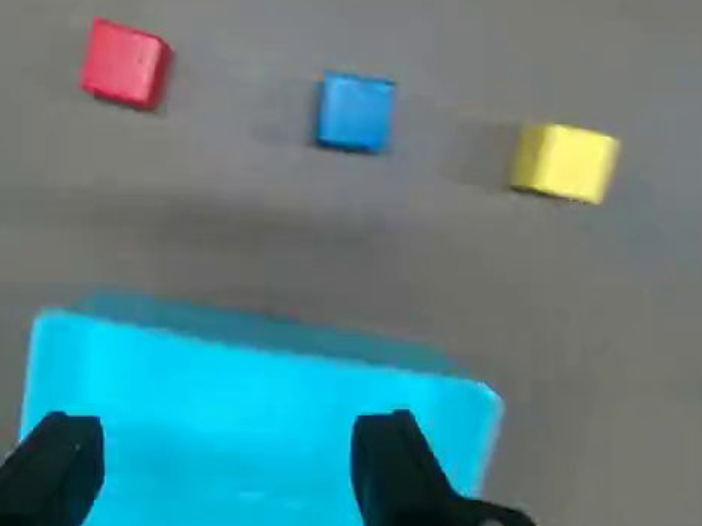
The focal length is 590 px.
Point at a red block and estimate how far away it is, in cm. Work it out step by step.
Position in the image: (126, 62)
Edges: (86, 54), (168, 78)
Span in the image = sqrt((168 - 86)^2 + (78 - 54)^2) = 85 px
True span ≈ 6.1 cm
Depth = focal length * true span / span in the image = 590 * 6.1 / 85 = 42.3 cm
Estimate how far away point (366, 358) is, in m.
0.42
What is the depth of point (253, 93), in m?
0.46
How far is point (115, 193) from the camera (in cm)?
47.4
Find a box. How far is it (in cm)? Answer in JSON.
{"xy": [266, 400], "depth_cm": 50.4}
